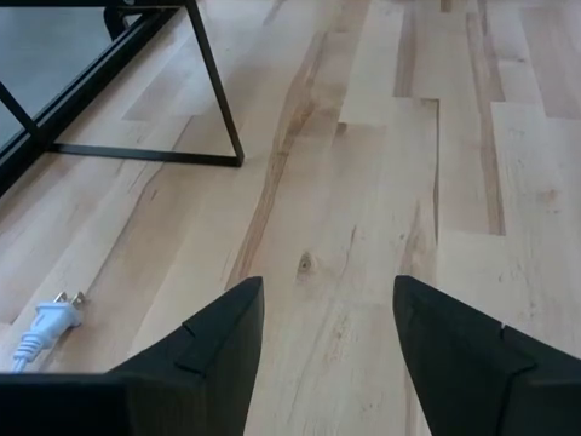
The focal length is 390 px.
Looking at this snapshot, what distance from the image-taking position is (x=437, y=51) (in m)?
0.414

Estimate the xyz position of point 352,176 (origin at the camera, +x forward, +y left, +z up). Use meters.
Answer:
(0.309, -0.049, 0.033)

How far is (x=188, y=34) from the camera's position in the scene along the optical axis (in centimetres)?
50.6

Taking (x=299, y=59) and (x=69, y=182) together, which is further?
(x=299, y=59)

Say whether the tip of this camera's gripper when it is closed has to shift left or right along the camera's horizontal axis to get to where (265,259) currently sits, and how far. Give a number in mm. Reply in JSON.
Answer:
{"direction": "left", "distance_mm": 28}

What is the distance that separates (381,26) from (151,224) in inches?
14.01

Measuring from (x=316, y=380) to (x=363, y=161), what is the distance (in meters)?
0.177

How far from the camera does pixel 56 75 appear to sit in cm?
56.5

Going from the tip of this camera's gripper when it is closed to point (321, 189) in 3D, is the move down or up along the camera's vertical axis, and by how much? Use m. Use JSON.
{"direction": "up", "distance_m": 0.042}

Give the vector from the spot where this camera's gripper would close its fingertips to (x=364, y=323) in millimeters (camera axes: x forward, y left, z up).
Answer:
(119, -32, -42)

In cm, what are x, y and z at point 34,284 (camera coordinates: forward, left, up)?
(27.4, 17.9, -4.6)

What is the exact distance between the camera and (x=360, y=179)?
0.305 metres

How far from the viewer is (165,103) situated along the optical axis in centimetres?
40.8

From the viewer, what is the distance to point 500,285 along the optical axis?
0.234 meters

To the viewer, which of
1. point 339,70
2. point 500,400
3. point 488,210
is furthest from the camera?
point 339,70

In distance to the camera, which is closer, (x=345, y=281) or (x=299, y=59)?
(x=345, y=281)

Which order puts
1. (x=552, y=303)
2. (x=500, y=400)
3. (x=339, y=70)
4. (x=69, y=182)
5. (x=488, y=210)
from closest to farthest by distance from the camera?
(x=500, y=400) → (x=552, y=303) → (x=488, y=210) → (x=69, y=182) → (x=339, y=70)

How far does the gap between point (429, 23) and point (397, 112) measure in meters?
0.176

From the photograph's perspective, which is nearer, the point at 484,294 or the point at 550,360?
the point at 550,360

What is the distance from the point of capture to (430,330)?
0.272 feet

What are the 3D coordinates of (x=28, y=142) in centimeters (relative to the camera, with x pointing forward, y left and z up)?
(36.1, 24.1, 7.0)

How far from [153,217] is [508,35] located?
41.2 centimetres

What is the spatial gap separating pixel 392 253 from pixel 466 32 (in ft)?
1.040

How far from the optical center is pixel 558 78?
1.188 ft

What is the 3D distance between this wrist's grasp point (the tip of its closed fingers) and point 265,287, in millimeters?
148

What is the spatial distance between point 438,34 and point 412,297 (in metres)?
0.433

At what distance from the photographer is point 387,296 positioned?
0.239m
